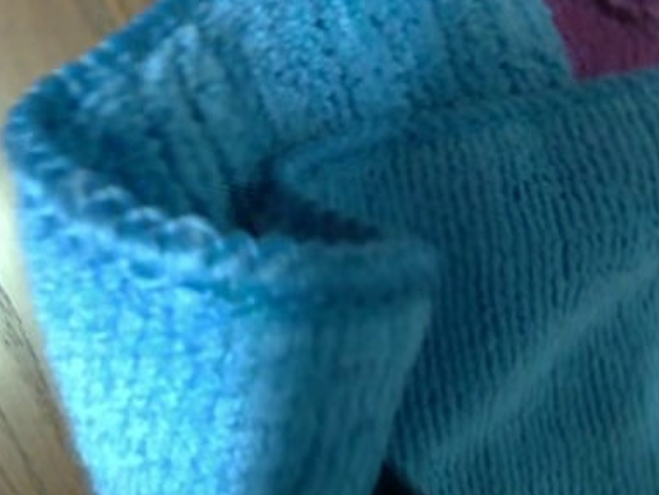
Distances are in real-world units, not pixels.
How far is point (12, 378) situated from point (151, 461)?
0.409 feet

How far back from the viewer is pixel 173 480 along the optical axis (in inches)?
2.54

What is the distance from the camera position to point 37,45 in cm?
15.4

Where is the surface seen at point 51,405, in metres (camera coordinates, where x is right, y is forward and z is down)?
(-0.088, 0.166, 0.050)

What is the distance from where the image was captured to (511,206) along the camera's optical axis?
0.418 feet

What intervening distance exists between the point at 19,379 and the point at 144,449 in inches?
4.85

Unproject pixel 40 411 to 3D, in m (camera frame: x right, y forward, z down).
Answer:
(-0.092, 0.166, 0.052)

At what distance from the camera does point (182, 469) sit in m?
0.064

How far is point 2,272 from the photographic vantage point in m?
0.158

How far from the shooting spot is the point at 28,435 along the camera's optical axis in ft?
0.543

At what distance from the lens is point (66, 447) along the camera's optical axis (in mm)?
169

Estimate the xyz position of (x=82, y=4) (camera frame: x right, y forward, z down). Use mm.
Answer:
(-71, 157, -70)

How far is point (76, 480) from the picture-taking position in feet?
0.560

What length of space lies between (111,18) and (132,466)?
13.7cm

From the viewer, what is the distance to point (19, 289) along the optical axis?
6.29 inches
